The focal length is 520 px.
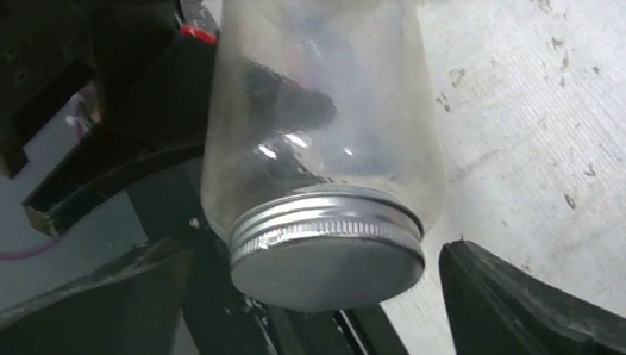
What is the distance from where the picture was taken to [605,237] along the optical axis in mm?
336

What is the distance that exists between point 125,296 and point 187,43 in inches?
5.29

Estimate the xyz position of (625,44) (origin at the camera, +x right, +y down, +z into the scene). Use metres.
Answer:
(0.212, -0.090, 0.344)

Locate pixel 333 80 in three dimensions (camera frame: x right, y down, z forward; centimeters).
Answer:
(0.6, -2.8, 14.7)

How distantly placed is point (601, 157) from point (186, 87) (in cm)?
28.2

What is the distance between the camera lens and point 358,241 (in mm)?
134

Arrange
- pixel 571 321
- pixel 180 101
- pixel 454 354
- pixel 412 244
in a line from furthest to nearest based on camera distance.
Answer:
pixel 454 354, pixel 180 101, pixel 412 244, pixel 571 321

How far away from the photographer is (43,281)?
565 millimetres

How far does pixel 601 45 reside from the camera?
350mm

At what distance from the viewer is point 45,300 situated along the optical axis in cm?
9.4

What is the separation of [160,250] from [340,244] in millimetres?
46

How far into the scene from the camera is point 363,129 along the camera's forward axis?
0.14 m

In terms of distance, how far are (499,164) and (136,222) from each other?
34.5 cm

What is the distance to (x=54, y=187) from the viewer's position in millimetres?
171

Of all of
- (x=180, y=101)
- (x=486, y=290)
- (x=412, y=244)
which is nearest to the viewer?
(x=486, y=290)

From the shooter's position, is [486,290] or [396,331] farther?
[396,331]

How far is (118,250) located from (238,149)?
0.42 metres

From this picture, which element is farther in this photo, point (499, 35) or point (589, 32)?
point (499, 35)

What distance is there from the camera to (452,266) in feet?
0.44

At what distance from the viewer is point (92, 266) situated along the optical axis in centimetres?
53.5

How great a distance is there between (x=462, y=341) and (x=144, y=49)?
0.15 metres

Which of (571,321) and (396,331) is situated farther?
(396,331)

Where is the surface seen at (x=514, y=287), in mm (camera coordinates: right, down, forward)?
(40, 22, 100)
